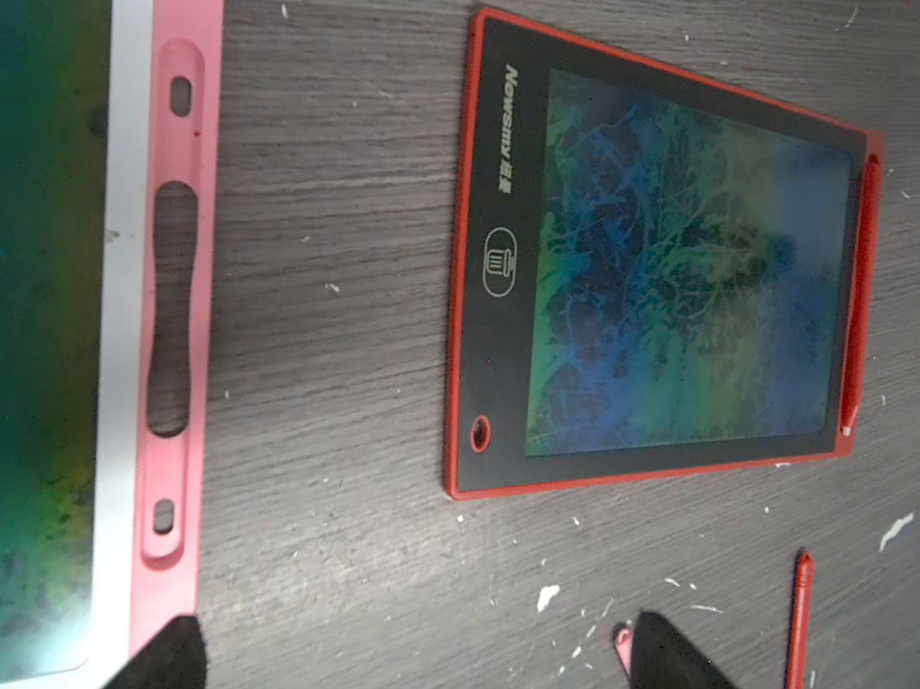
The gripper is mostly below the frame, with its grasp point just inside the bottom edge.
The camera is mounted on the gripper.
* **L/R of the pink tablet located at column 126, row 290 w.r.t. gripper:** left
* **fingertip approach offset of the pink tablet (m):** 0.061
* **wrist-cam vertical offset from the gripper axis to the pink tablet (m; count up as positive):** 0.039
